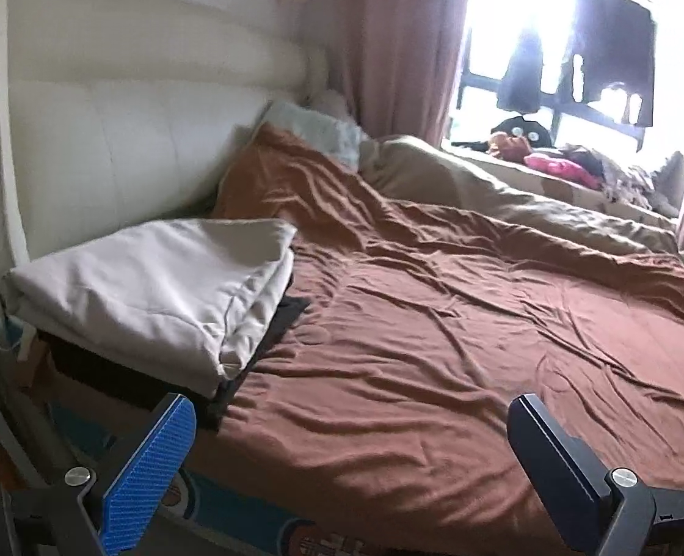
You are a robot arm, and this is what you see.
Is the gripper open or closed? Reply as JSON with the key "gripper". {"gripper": "open"}
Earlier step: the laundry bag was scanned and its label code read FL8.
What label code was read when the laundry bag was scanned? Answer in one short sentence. The laundry bag's label code was FL8.
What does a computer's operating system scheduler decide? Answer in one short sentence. It decides which process or thread runs on the processor and when.
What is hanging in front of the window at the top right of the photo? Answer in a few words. Dark clothes
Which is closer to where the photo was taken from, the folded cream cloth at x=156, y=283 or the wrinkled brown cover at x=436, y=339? In the depth comparison of the folded cream cloth at x=156, y=283 and the wrinkled brown cover at x=436, y=339, the closer one is the folded cream cloth.
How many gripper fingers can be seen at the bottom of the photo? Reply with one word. Two
